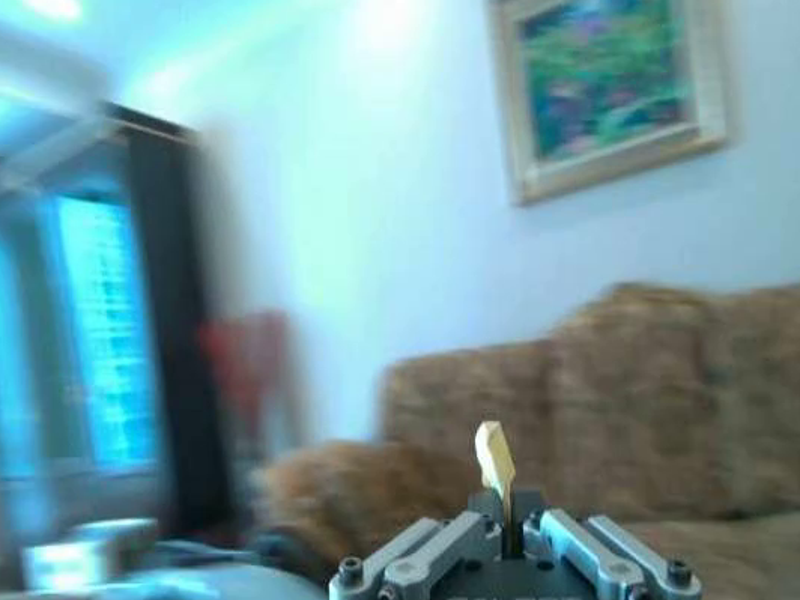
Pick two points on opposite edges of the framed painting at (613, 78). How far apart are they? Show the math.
Actual size ≈ 82.5 cm
Edges: (499, 94), (721, 64)
Apparent size = √((721 − 499)² + (94 − 64)²) = 224 px
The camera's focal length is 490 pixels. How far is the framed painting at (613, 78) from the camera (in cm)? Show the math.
Depth = focal length × actual size / apparent size = 490 × 82.5 / 224 = 180.5 cm
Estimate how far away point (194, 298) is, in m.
2.591
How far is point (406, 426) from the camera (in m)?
1.922
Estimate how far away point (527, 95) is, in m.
1.975
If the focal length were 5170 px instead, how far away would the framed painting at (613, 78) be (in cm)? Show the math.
Depth = focal length × actual size / apparent size = 5170 × 82.5 / 224 = 1904.1 cm
